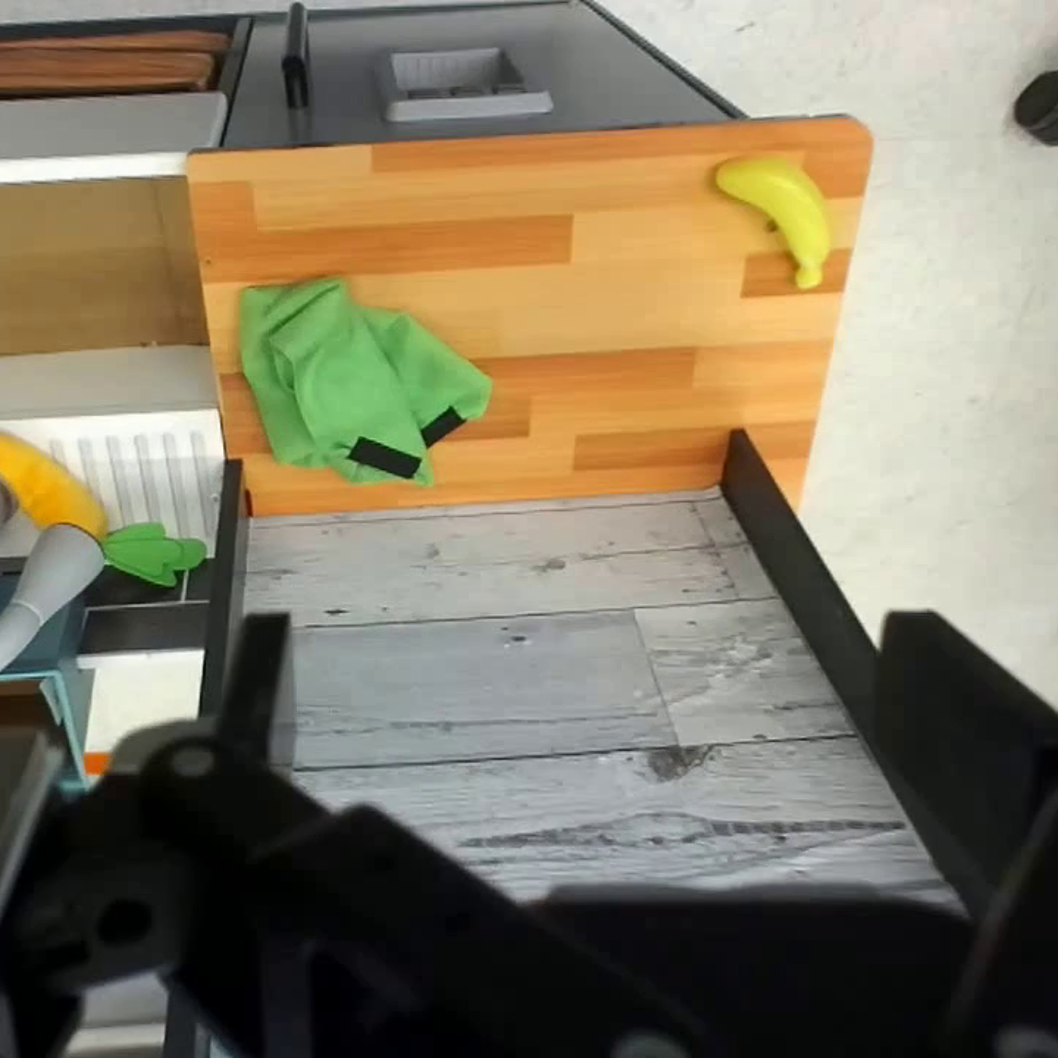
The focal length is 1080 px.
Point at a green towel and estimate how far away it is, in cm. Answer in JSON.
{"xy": [368, 391], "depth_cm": 63.6}
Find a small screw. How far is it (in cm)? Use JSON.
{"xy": [191, 761], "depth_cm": 11.2}
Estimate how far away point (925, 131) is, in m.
1.148
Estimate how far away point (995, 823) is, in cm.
13.2
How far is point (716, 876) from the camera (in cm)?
45.5
